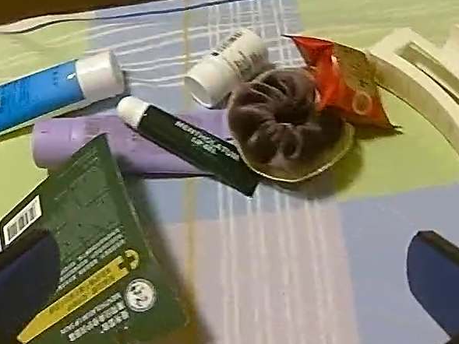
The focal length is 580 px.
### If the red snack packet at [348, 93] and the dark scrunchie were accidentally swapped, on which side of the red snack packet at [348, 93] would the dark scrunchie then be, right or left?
right

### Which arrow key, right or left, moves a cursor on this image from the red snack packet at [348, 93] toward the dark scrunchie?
left

